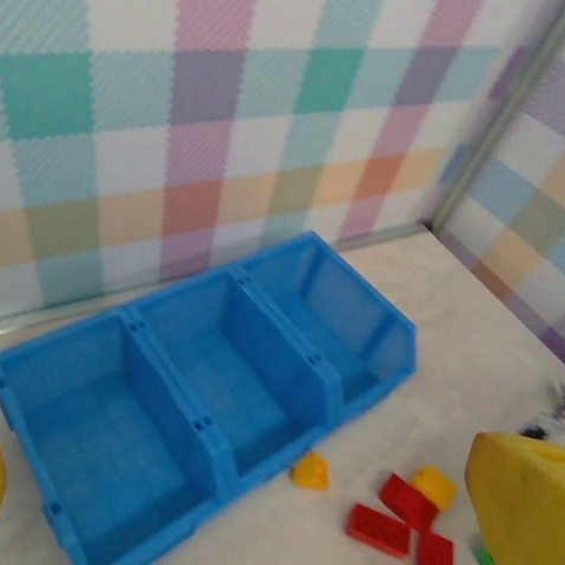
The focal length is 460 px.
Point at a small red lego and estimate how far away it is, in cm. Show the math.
Location: (433, 547)
Edges: (418, 547), (452, 547)
Size in pixels = 452 − 418 = 34 px
Real size ≈ 3.7 cm
Distance from the camera = focal length × real size ÷ size in pixels = 460 × 3.7 ÷ 34 = 50.1 cm
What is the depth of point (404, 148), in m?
0.775
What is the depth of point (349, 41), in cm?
57.2
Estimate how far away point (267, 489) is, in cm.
53.0
